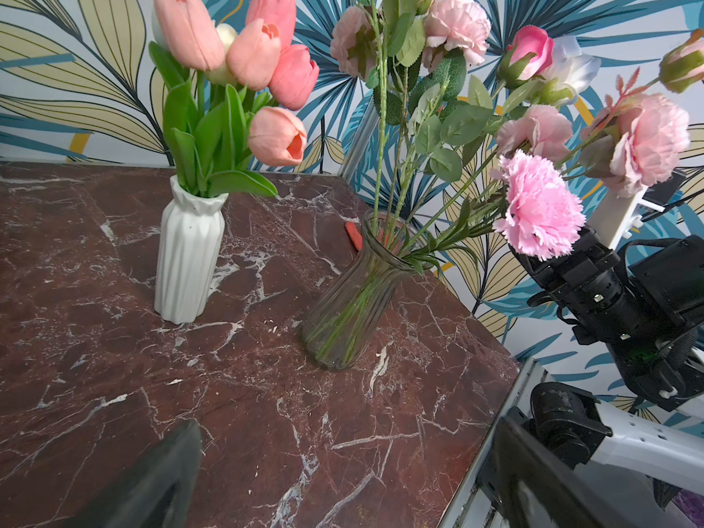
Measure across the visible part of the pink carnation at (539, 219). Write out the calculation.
Physical span ≈ 6.5 cm
Opposite edges: (536, 256), (545, 159)
Apparent span = √((545 − 536)² + (256 − 159)²) = 97 px
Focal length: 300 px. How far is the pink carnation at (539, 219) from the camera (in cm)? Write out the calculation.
Distance = focal length × physical span ÷ apparent span = 300 × 6.5 ÷ 97 = 20.1 cm
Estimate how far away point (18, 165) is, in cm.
43.9
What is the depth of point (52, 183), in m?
0.445
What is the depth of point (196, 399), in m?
0.335
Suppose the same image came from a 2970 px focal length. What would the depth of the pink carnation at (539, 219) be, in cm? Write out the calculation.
Distance = focal length × physical span ÷ apparent span = 2970 × 6.5 ÷ 97 = 199.0 cm
